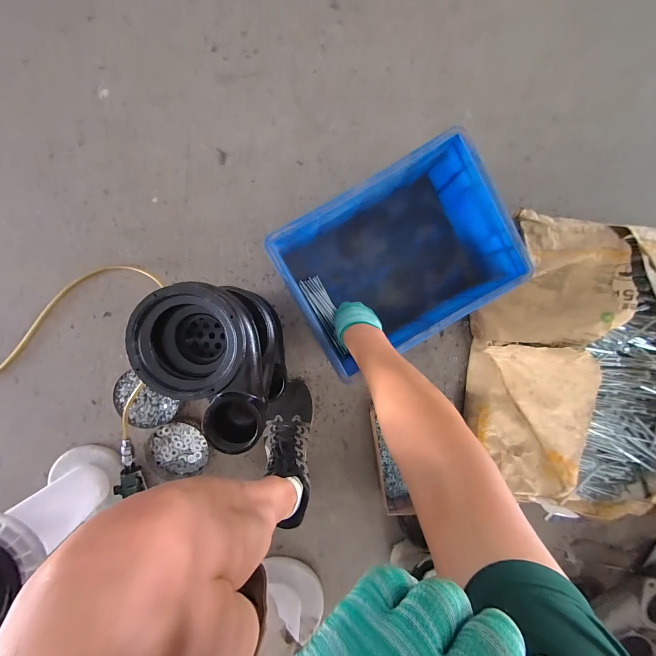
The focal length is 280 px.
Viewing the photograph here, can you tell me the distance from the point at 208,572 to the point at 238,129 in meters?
0.73

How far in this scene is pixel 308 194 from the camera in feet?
2.00

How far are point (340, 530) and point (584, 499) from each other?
56.4 centimetres

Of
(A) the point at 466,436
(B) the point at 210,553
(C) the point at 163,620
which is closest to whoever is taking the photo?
(C) the point at 163,620

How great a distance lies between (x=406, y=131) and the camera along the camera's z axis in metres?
0.60

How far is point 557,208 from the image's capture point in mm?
628

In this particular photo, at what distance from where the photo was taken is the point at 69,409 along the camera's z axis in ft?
1.98

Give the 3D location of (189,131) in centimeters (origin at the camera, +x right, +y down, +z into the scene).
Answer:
(-29.3, -41.6, 58.6)

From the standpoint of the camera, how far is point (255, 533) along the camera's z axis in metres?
0.32

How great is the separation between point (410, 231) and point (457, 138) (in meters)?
0.18

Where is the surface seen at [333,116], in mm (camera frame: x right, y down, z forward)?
(11, -453, 592)

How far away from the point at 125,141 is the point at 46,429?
0.65 meters

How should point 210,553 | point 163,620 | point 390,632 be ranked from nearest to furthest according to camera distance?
1. point 390,632
2. point 163,620
3. point 210,553

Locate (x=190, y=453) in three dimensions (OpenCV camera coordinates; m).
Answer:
(-0.308, 0.282, 0.620)

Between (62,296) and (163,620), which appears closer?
(163,620)

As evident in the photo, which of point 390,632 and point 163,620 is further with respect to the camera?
point 163,620

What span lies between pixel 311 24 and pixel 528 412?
3.071ft

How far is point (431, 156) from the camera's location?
51.3cm

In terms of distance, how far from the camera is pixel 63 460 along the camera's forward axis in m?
0.60

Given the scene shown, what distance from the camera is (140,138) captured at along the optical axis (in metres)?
0.58

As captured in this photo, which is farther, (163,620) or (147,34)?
(147,34)

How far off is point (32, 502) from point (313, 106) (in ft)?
3.01

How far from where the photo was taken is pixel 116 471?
2.027 feet
